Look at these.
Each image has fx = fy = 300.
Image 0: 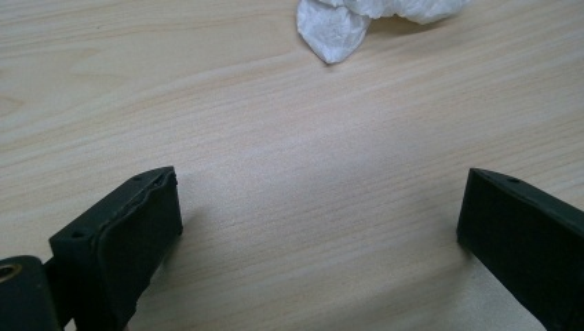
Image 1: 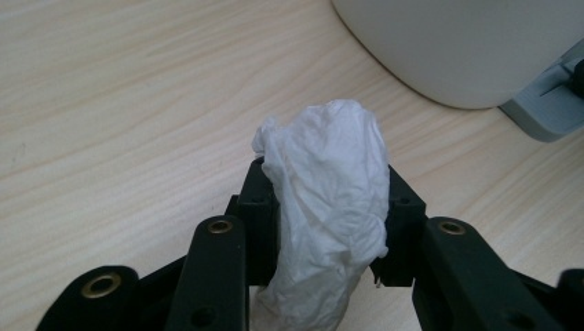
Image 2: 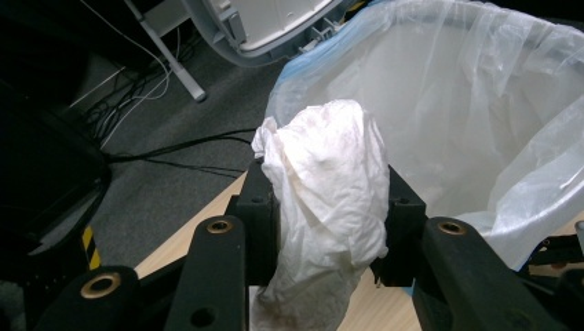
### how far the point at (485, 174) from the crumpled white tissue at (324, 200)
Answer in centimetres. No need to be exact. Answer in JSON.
{"value_cm": 30}

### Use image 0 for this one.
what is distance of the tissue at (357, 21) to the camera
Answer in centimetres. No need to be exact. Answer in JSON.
{"value_cm": 13}

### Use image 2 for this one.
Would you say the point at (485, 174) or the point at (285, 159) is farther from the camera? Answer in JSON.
{"value": "point at (485, 174)"}

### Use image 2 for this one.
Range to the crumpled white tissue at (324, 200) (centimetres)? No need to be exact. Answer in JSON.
{"value_cm": 8}

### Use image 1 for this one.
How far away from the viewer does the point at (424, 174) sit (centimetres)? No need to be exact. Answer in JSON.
{"value_cm": 17}

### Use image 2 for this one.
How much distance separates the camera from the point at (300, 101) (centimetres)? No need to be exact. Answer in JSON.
{"value_cm": 25}

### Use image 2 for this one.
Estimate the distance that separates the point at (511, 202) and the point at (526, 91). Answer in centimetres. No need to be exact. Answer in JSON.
{"value_cm": 13}

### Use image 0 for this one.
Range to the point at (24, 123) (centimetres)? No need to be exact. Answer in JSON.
{"value_cm": 12}

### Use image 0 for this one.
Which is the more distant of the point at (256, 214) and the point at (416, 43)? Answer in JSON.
{"value": "point at (416, 43)"}

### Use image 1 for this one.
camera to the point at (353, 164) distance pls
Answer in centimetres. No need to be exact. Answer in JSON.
{"value_cm": 8}

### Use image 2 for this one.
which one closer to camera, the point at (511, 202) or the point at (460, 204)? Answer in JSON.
{"value": "point at (511, 202)"}

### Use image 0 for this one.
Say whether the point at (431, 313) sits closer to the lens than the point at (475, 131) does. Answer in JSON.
{"value": true}

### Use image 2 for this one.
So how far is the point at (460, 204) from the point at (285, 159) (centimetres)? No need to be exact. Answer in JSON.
{"value_cm": 35}

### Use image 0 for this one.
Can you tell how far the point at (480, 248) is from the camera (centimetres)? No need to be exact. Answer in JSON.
{"value_cm": 7}

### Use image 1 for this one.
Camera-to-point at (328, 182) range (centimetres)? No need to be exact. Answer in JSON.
{"value_cm": 8}

